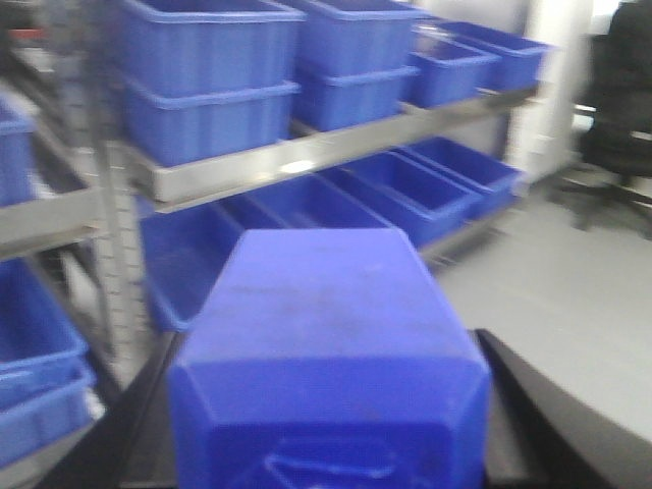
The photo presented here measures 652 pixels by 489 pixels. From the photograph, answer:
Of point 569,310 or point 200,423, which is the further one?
point 569,310

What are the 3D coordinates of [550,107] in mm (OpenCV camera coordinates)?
(1104, -585, 2489)

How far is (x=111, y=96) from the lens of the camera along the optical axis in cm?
108.3

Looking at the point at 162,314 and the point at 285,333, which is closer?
the point at 285,333

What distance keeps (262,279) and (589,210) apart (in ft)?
10.24

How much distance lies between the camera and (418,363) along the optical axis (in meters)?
0.08

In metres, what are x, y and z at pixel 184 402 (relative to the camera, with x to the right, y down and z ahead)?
(-0.020, 0.025, 0.072)

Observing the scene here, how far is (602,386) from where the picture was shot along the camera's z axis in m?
1.63

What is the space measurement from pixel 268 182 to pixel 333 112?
0.27m

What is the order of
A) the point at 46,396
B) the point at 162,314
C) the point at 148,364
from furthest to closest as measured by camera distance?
the point at 162,314, the point at 46,396, the point at 148,364

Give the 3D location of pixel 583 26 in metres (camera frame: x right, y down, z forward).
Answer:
(1.234, -0.956, 2.434)

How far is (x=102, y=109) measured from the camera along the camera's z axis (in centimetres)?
106.7

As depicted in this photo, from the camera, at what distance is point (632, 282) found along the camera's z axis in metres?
2.20

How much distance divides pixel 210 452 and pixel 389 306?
4.0 cm

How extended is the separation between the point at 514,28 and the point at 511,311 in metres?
1.17

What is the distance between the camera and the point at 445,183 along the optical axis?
6.763ft

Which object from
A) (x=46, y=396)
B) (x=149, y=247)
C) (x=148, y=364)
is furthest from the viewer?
(x=149, y=247)

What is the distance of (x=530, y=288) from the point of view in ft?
7.00

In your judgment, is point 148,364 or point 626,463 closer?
point 626,463

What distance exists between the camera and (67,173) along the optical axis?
1048 millimetres

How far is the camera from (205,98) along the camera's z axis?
1.05 m

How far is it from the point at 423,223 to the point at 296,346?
1.78 metres

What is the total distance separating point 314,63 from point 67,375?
0.93 meters
